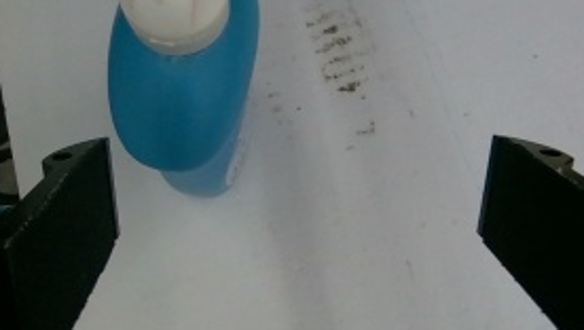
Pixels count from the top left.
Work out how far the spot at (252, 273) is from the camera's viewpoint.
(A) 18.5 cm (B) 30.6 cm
(B) 30.6 cm
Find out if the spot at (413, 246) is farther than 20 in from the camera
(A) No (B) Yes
(A) No
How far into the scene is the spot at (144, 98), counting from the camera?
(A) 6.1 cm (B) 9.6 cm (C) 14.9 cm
(C) 14.9 cm
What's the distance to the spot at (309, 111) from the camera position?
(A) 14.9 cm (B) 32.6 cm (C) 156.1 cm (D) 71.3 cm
(B) 32.6 cm
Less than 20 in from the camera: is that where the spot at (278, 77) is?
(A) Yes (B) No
(A) Yes
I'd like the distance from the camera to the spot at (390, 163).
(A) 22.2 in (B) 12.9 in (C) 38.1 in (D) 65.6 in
(B) 12.9 in
